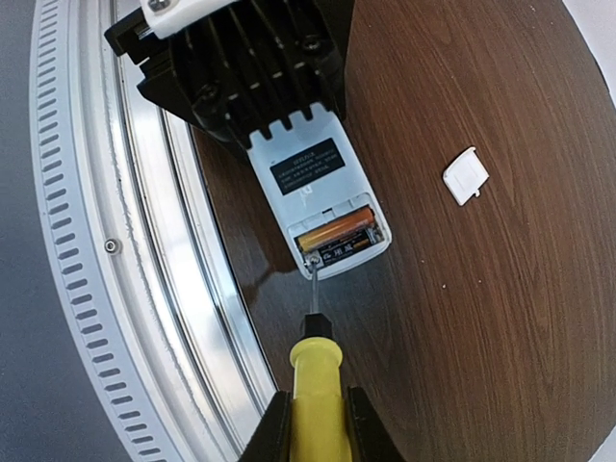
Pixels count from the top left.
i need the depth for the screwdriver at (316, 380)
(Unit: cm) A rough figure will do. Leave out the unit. 9
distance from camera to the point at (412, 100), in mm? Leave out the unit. 265
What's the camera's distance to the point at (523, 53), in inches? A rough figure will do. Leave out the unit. 13
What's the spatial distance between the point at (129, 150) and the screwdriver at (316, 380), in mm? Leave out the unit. 201
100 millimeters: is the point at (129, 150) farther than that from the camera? yes
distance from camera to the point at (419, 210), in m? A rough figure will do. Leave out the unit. 0.26
